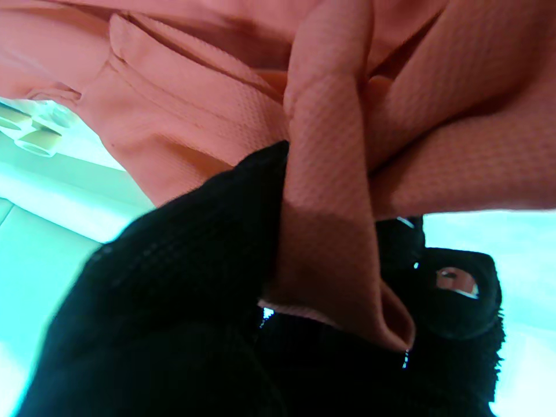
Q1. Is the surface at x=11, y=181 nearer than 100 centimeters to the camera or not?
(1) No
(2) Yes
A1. (2) Yes

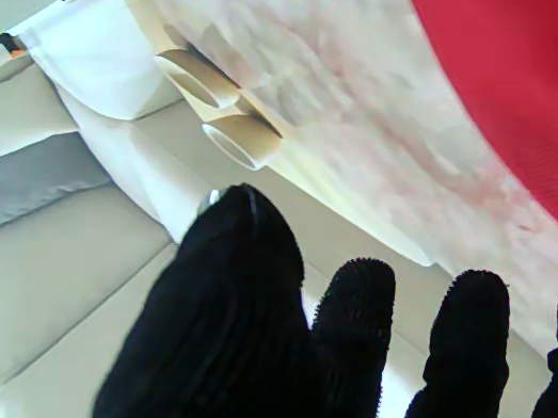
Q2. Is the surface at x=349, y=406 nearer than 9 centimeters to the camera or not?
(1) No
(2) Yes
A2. (1) No

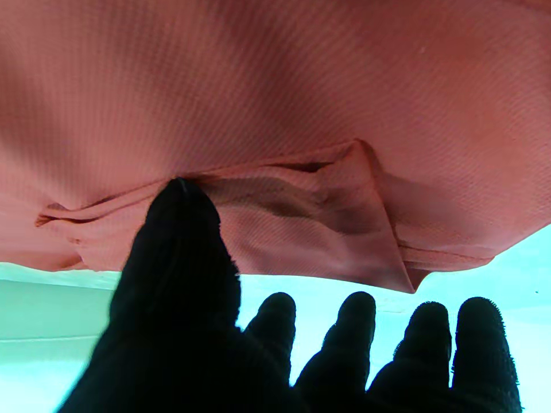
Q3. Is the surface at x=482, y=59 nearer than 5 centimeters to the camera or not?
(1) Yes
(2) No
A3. (2) No

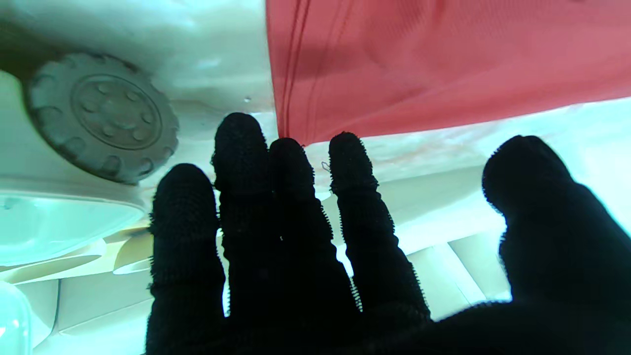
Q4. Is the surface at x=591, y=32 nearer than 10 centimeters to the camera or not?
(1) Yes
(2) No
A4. (2) No

